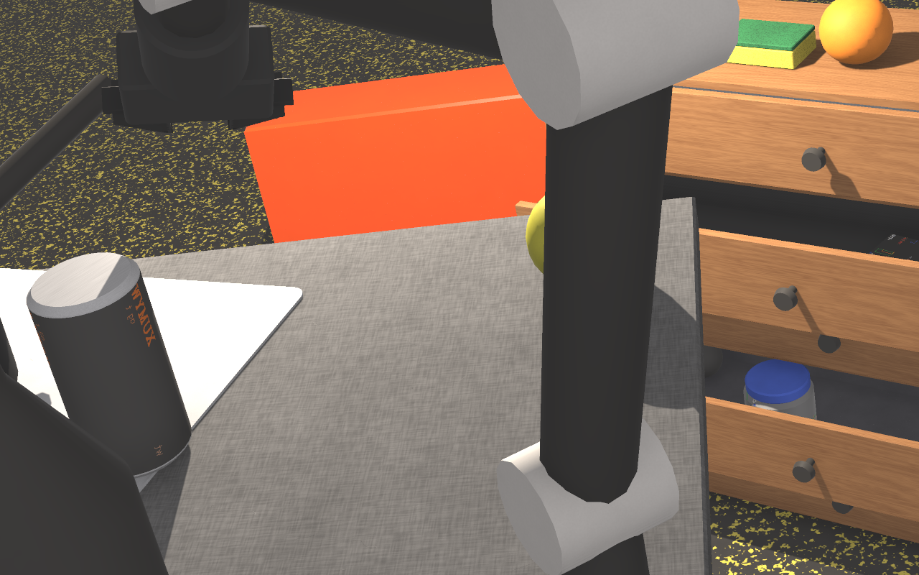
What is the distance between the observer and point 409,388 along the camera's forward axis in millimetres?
1026

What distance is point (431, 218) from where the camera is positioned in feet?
8.519

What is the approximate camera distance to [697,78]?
1.981m

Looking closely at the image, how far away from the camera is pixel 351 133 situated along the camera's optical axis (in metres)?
2.532

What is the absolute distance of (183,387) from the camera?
3.513ft

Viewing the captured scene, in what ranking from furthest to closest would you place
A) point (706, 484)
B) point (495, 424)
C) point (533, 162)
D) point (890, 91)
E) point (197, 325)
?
point (533, 162)
point (890, 91)
point (197, 325)
point (495, 424)
point (706, 484)

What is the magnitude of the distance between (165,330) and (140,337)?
0.588 ft

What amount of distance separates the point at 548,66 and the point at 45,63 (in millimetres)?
3900

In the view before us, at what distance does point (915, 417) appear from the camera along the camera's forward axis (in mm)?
2164

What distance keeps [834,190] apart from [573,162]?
4.746ft

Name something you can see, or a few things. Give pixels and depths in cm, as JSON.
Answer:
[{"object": "can", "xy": [110, 358], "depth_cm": 94.9}]

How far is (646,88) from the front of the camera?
513 mm

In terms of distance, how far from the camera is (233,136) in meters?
3.640

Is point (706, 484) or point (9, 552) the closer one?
point (9, 552)

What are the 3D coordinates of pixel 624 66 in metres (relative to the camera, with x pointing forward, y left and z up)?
(0.499, -0.049, 0.065)

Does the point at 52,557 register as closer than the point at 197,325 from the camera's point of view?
Yes

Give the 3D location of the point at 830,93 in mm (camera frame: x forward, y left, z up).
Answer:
(1886, -416, 218)

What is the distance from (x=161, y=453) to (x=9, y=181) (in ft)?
0.878
